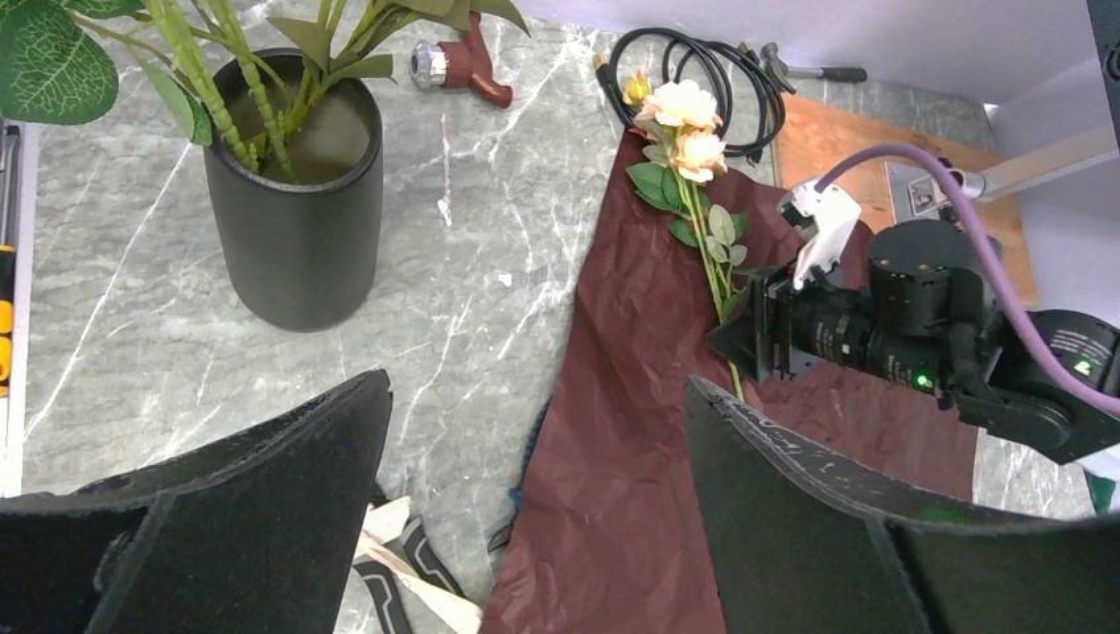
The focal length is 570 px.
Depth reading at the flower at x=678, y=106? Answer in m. 0.509 meters
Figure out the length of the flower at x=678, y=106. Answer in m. 0.066 meters
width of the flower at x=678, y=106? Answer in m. 0.039 meters
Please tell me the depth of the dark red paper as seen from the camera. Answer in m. 0.456 meters
